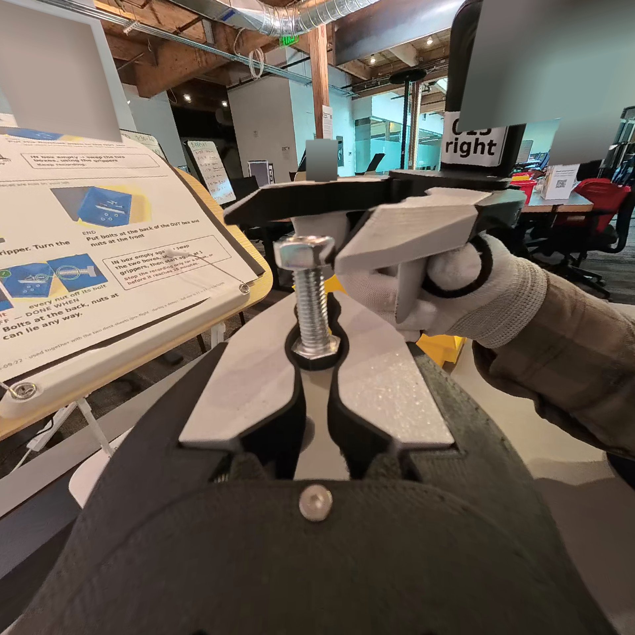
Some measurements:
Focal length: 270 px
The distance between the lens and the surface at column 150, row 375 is 166 cm.
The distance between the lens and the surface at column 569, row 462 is 28 cm.
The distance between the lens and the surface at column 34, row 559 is 24 cm.
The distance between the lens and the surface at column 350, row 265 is 8 cm.
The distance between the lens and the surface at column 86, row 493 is 29 cm.
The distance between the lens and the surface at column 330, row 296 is 12 cm.
